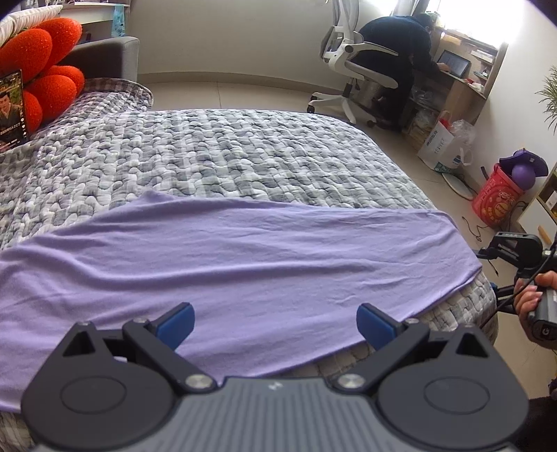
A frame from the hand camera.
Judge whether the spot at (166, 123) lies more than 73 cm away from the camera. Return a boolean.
False

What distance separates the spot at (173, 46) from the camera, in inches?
57.6

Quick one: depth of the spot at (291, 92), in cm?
187.0

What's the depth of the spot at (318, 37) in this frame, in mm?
1585

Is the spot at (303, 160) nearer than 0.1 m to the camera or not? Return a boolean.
False

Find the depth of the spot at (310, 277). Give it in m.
0.209

